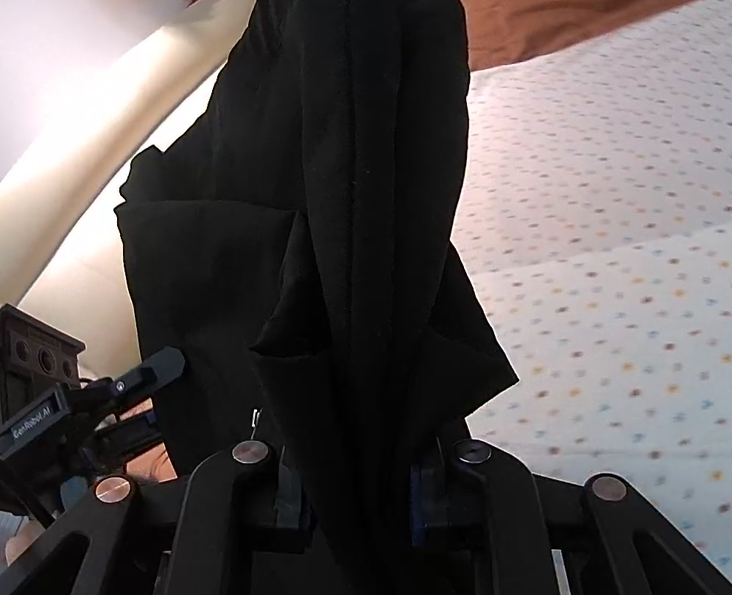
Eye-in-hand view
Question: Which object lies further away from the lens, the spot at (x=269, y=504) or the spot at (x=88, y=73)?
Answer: The spot at (x=88, y=73)

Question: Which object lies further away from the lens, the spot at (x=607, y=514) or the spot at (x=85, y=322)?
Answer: The spot at (x=85, y=322)

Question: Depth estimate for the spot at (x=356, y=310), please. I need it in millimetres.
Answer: 85 mm

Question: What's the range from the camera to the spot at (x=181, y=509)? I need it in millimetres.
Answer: 66 mm

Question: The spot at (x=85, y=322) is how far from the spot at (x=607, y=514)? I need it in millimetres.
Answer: 1253 mm

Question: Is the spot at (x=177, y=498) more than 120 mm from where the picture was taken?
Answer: No

